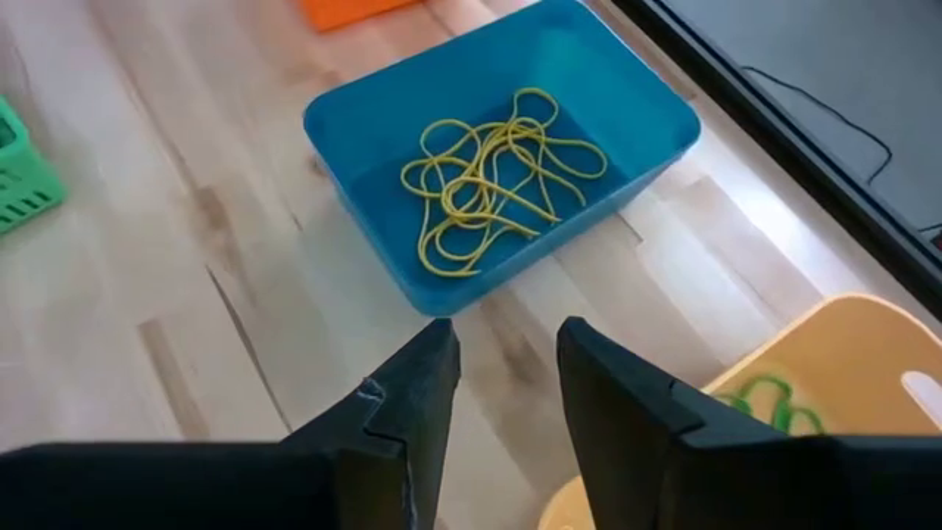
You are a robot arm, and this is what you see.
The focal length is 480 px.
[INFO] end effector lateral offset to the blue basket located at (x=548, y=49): 1.6 in right
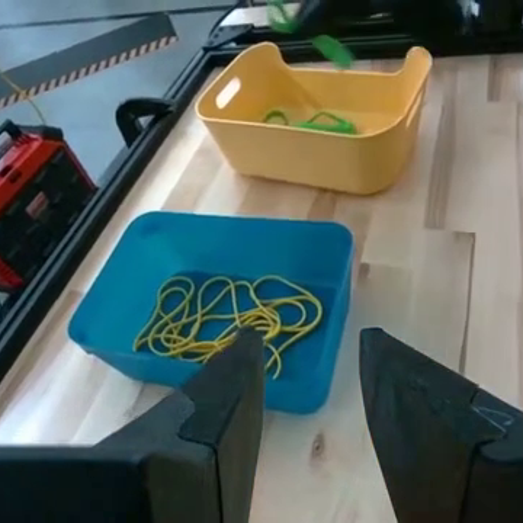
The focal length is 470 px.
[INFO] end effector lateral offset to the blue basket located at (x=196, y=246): 2.9 in left
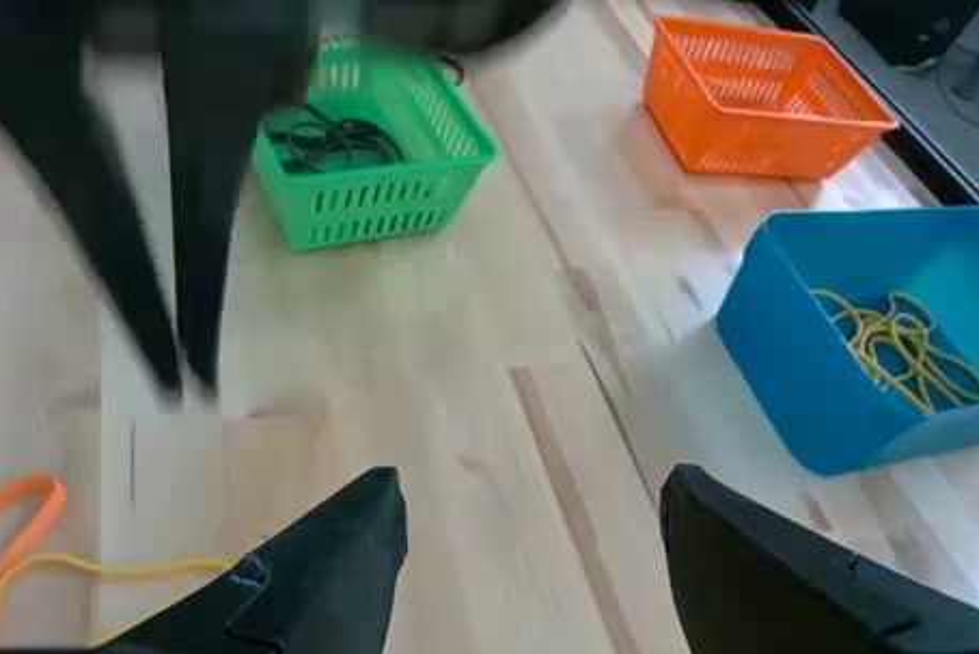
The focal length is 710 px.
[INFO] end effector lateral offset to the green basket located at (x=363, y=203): 2.6 in left
